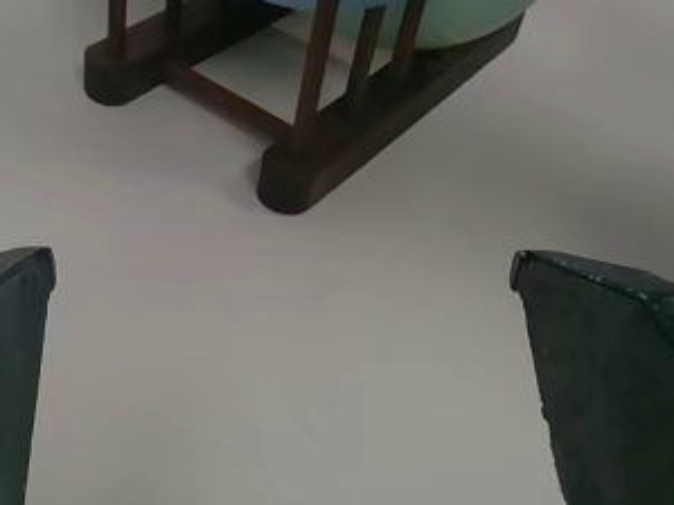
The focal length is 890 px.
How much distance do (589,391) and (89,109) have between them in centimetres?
29.5

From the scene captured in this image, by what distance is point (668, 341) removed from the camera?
7.8 cm

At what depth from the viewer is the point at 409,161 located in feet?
1.208

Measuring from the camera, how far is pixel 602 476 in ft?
0.289

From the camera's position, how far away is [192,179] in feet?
1.091

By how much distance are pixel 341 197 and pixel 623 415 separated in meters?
0.262

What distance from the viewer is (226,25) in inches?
15.49

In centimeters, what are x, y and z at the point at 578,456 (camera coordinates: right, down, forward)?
(2.4, 2.0, 9.3)

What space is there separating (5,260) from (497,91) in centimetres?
35.5

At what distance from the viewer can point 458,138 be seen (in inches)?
15.18

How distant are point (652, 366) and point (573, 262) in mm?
25

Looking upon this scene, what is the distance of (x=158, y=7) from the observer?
1.362 feet

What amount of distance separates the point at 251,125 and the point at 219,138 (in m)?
0.014

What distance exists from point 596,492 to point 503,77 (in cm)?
36.0

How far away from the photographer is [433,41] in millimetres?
380

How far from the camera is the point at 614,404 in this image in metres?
0.086

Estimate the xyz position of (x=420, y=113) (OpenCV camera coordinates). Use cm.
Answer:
(3.5, -5.9, 38.4)

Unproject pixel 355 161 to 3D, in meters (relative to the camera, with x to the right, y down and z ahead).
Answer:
(0.006, -0.035, 0.346)
